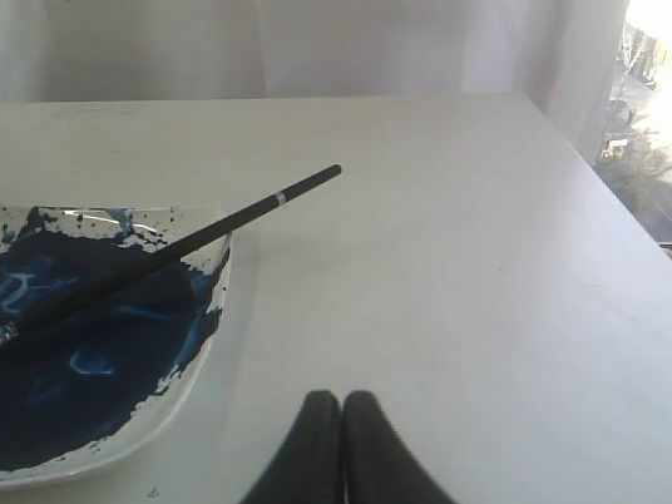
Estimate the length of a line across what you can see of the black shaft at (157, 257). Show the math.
Real span ≈ 25.0 cm
Edges: (17, 328), (340, 166)
Apparent span = √((340 − 17)² + (328 − 166)²) = 361 px
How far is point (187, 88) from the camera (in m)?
0.776
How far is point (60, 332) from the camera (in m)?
0.373
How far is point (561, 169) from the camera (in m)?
0.560
